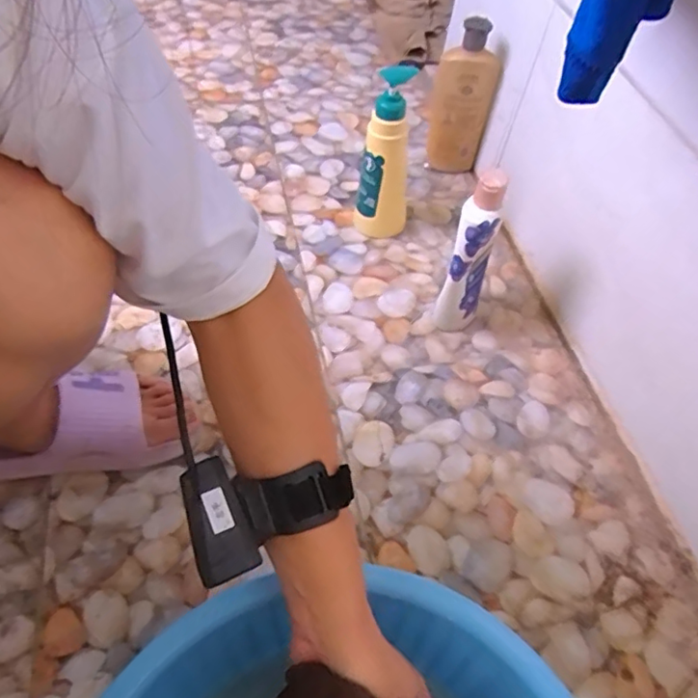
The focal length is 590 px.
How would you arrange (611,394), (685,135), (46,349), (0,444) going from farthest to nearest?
(611,394), (0,444), (685,135), (46,349)

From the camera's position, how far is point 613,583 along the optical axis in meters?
0.57

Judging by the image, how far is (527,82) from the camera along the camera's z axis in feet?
2.57

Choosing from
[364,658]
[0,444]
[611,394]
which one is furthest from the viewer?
[611,394]

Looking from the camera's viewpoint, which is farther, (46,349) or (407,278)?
(407,278)

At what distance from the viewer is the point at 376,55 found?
3.719ft

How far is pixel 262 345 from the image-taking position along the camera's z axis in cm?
34.8

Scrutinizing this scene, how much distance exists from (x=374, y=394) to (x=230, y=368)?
351 mm

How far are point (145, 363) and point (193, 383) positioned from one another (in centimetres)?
6.9

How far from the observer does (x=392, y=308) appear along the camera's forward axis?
77.3 cm

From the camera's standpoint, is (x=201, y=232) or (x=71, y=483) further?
(x=71, y=483)

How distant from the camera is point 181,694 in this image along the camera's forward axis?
42.0 centimetres

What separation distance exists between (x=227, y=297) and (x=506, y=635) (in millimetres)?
296

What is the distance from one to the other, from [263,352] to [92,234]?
11.5cm

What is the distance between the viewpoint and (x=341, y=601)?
34.8 centimetres

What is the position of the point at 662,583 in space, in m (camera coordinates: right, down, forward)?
(0.311, 0.233, 0.582)

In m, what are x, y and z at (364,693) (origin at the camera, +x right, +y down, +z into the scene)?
(0.009, 0.198, 0.337)

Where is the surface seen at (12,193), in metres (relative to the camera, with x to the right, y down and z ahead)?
(-0.140, -0.065, 0.244)

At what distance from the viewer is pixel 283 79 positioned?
1062 mm

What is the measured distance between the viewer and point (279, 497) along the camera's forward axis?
35.2 centimetres

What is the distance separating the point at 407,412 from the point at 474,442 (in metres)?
0.08

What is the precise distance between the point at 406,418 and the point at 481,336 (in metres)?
0.16

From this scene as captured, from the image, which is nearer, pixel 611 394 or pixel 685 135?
pixel 685 135
